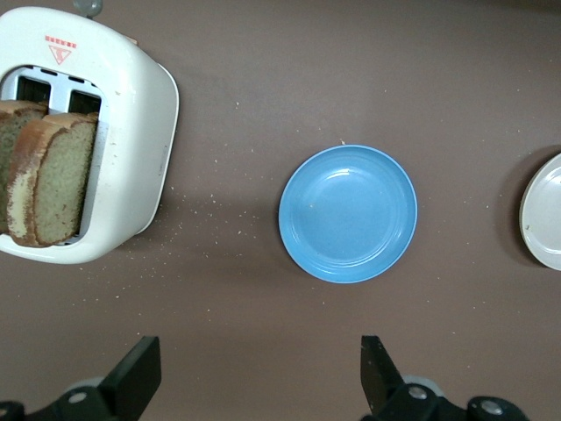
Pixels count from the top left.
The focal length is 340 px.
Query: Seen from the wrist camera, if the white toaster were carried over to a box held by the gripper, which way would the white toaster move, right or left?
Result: right
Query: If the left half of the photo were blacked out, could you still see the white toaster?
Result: no
